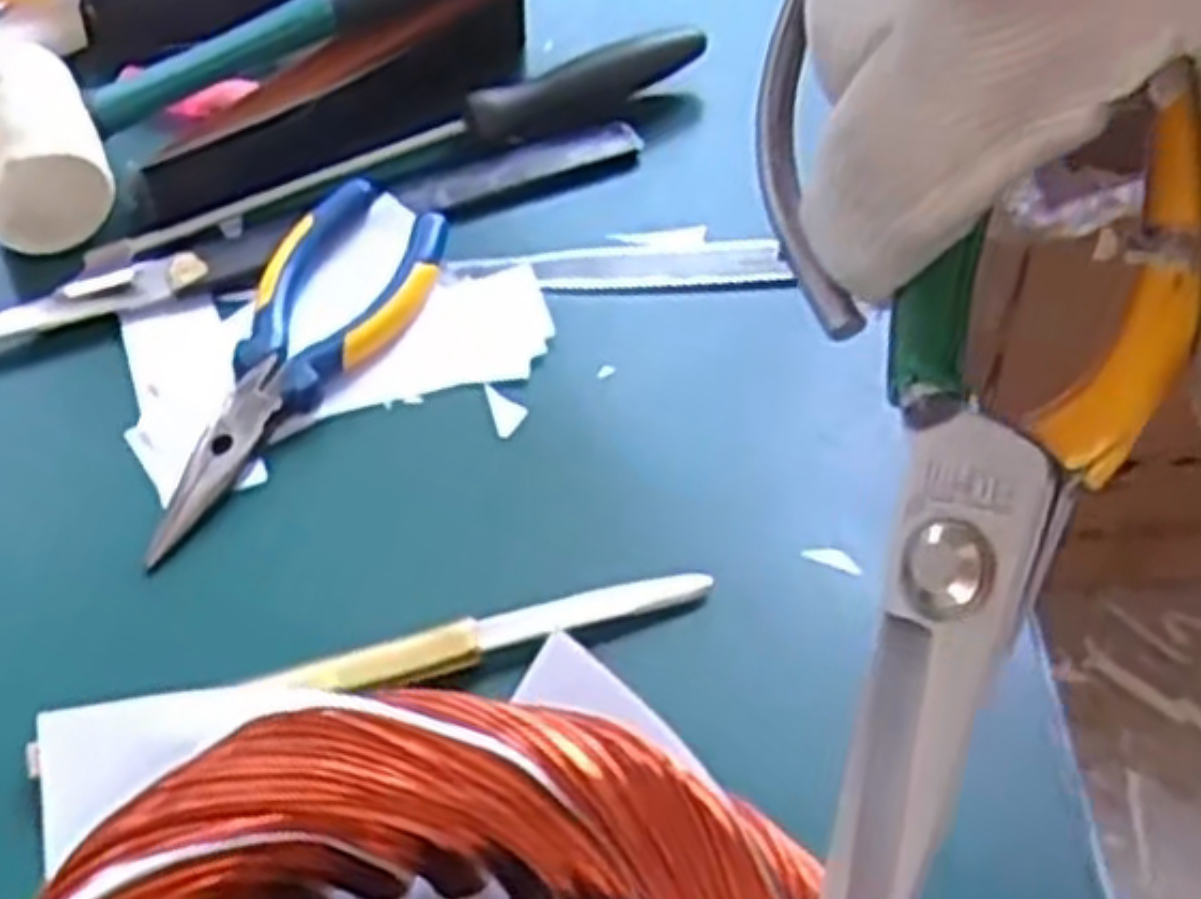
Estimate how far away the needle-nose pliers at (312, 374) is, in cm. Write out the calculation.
Opposite edges: (446, 243), (151, 540)
True size across the line of sight ≈ 13.6 cm
Apparent size = √((446 − 151)² + (540 − 243)²) = 419 px
Focal length ≈ 1420 px
Distance from the camera = focal length × true size / apparent size = 1420 × 13.6 / 419 = 46.1 cm
